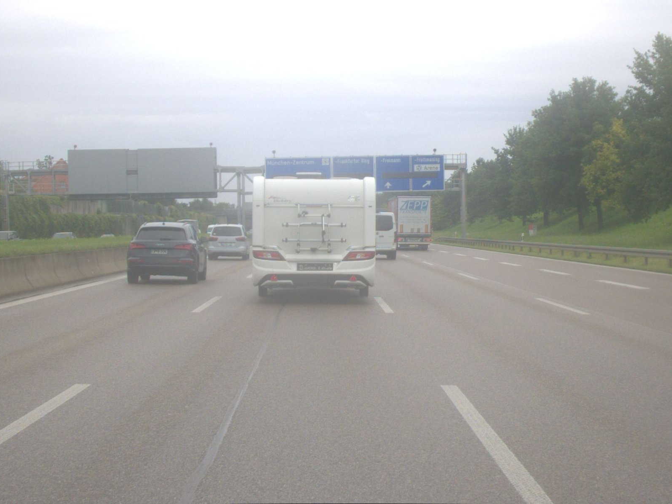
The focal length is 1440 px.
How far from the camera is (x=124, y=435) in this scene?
418 inches

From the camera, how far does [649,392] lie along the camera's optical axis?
45.2 feet

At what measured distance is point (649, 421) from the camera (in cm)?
1158

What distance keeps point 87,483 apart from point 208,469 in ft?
2.73

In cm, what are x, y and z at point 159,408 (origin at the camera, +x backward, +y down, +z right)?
(-1228, 133, -151)

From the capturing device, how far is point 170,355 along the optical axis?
17163mm

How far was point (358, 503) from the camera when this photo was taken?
8061 mm

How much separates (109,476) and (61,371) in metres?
6.28

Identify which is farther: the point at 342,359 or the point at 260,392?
the point at 342,359

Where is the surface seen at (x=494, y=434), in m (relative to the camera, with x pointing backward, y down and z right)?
(-10.80, 1.36, 1.19)

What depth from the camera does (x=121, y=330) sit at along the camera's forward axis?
2116 cm

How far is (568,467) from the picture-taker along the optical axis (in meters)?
9.44

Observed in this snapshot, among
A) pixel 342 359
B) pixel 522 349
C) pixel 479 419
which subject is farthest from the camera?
pixel 522 349

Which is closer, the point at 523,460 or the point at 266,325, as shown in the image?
the point at 523,460

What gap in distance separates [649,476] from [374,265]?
722 inches

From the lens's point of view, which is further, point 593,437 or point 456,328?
point 456,328

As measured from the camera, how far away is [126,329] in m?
21.2

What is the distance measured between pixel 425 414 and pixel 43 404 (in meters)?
3.26

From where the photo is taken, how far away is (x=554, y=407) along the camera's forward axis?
12.6 meters

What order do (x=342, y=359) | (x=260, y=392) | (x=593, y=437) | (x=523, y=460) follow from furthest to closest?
(x=342, y=359) > (x=260, y=392) > (x=593, y=437) > (x=523, y=460)

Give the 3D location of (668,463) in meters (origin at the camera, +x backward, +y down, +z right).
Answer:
(-9.55, 1.39, 2.21)

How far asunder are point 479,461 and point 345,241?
17536mm

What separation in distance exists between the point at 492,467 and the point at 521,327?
13.1 m
